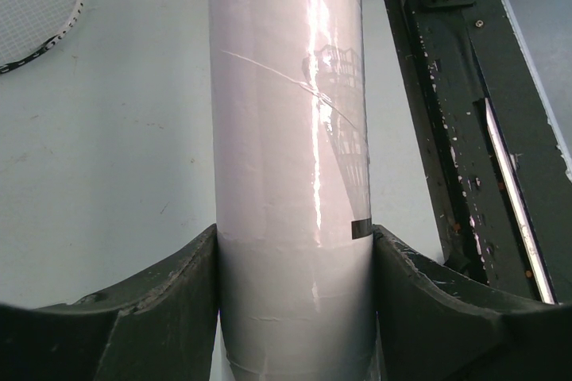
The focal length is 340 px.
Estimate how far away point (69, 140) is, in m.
0.379
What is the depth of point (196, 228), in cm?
34.7
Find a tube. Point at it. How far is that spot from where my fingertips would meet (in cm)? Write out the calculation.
Where the fingertips would meet: at (299, 232), depth ≈ 14.9 cm
Tube: at (295, 238), depth ≈ 10.7 cm
Ahead = object depth - fingertip depth = 10.7 - 14.9 = -4.2 cm
Right of the fingertips ≈ -0.1 cm
Down from the fingertips ≈ -0.3 cm
Total distance = √(ahead² + right² + down²) = √((-4.2)² + (-0.1)² + (-0.3)²) = 4.2 cm
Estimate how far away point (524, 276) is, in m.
0.331
